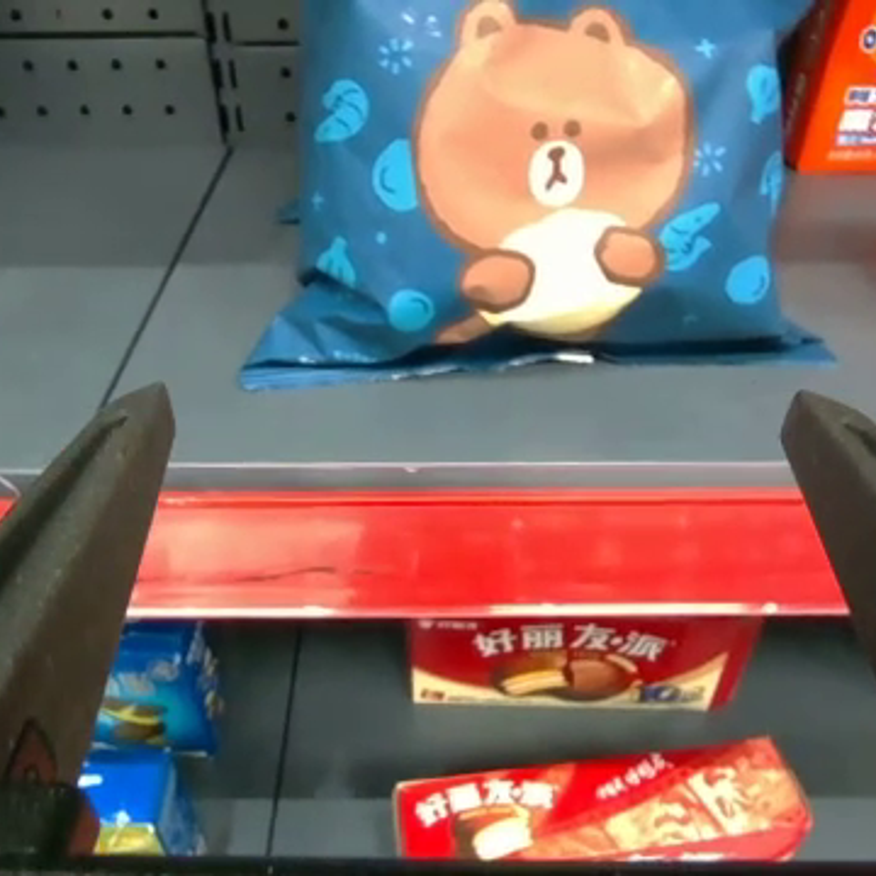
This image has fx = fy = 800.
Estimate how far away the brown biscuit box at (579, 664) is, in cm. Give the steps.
Physical size: about 27.0 cm
Opposite edges: (412, 664), (745, 664)
Size in the image = 745 - 412 = 333 px
Distance = focal length * physical size / size in the image = 800 * 27.0 / 333 = 64.9 cm
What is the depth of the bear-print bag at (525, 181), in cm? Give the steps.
Physical size: about 16.4 cm
Opposite edges: (300, 193), (781, 168)
Size in the image = sqrt((781 - 300)^2 + (193 - 168)^2) = 482 px
Distance = focal length * physical size / size in the image = 800 * 16.4 / 482 = 27.2 cm
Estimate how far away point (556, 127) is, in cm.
25.0
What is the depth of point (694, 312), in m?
0.285
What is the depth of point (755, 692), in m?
0.678
